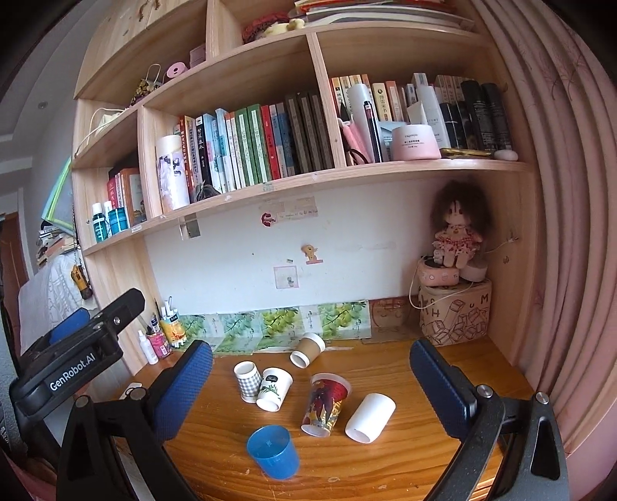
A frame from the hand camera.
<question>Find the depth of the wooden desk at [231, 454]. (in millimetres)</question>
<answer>340</answer>
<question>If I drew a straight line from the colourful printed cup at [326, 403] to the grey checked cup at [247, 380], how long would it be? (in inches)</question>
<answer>7.5</answer>
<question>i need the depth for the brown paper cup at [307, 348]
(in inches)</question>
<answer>23.4</answer>
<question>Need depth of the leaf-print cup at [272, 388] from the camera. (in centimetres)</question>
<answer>45.7</answer>
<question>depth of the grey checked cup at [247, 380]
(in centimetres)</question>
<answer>47.6</answer>
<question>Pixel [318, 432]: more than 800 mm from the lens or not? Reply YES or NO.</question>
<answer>NO</answer>
